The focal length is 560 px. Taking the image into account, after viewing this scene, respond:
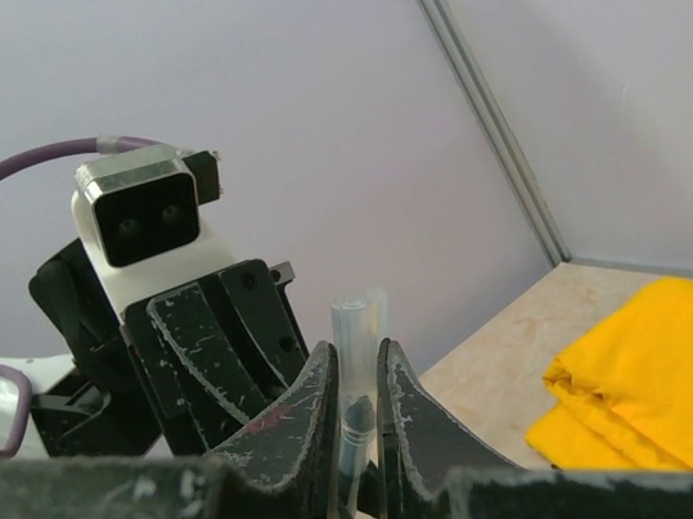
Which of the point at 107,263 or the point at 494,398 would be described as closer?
the point at 107,263

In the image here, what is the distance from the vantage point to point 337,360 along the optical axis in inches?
5.11

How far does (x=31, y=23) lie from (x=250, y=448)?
0.818 m

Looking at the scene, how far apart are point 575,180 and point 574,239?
128 millimetres

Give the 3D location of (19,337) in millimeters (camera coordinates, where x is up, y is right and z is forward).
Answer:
(-103, -427, 748)

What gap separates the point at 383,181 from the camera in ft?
2.891

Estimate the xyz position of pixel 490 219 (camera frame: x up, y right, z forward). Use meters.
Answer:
(0.069, 0.248, 0.943)

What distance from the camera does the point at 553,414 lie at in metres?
0.559

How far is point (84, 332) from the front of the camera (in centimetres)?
30.6

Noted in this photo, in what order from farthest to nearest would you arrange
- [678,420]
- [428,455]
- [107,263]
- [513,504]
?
[678,420] > [107,263] > [428,455] > [513,504]

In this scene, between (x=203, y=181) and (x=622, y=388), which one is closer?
(x=203, y=181)

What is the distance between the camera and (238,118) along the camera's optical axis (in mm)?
809

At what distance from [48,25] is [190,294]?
0.669 metres

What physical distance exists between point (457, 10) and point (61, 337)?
2.444 feet

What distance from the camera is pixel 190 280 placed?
0.809ft

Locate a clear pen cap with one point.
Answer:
[355,330]

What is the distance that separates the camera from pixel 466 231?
0.931m

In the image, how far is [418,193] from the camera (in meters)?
0.901
